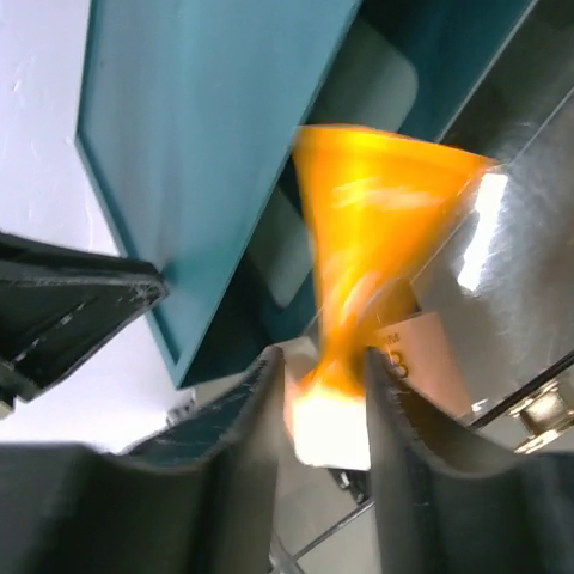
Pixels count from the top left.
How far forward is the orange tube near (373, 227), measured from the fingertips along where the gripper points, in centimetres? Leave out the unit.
1.7
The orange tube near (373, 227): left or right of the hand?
right
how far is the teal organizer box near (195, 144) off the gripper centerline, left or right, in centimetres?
6.5 left
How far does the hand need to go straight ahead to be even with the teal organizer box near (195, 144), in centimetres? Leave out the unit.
12.0
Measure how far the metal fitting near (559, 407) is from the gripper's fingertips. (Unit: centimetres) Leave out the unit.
7.6
